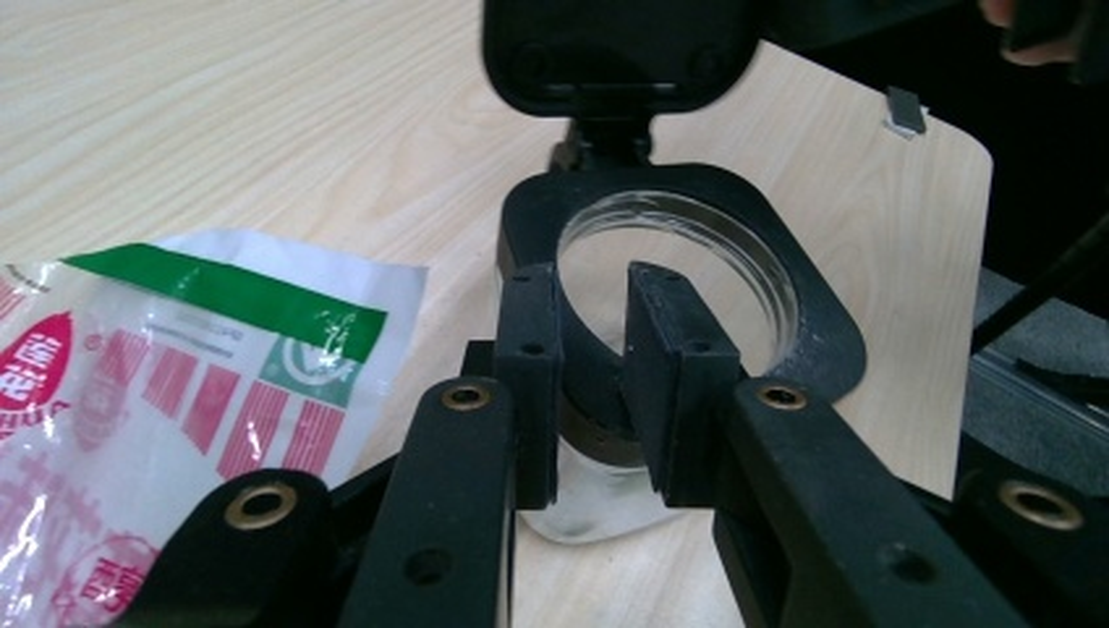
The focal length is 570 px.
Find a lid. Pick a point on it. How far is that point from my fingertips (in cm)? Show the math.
Where the fingertips would meet: pixel (604, 324), depth ≈ 11.2 cm
Lid: pixel (595, 58), depth ≈ 13.8 cm
Forward = object depth - fingertip depth = 13.8 - 11.2 = 2.6 cm
Right of the fingertips ≈ 0.0 cm
Down from the fingertips ≈ -6.4 cm
Total distance = √(forward² + right² + down²) = √(2.6² + 0.0² + (-6.4)²) = 6.9 cm
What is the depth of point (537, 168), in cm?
27.3
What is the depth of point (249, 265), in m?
0.131
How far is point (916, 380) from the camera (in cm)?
23.8
